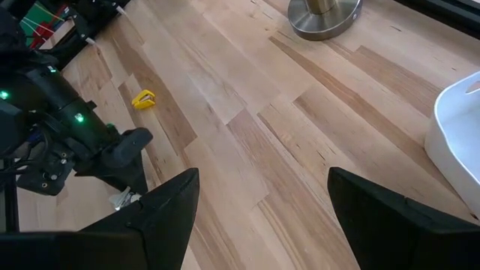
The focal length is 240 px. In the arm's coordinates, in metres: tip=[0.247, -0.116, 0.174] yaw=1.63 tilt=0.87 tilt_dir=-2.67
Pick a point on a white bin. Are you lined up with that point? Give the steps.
White bin: at (454, 100)
Where the gripper would land if lowered vertically: (326, 214)
Gap right in the image ~ 0.121 m
Gap up in the image ~ 0.081 m
Image right, in the arm's axes = (cos(yaw), sin(yaw)) = (cos(1.63), sin(1.63)) = (-0.059, 0.998)
Image up, in the arm's axes = (-sin(yaw), cos(yaw)) = (-0.998, -0.059)
Move = gap right * image right + gap up * image up = 0.121 * (-0.059, 0.998) + 0.081 * (-0.998, -0.059) = (-0.088, 0.116) m
New position = tip + move = (0.247, -0.116) + (-0.088, 0.116) = (0.159, 0.000) m
Length of the move = sqrt((-0.088)**2 + 0.116**2) = 0.146 m
Lined up (within 0.02 m)? 0.146 >= 0.02, so no
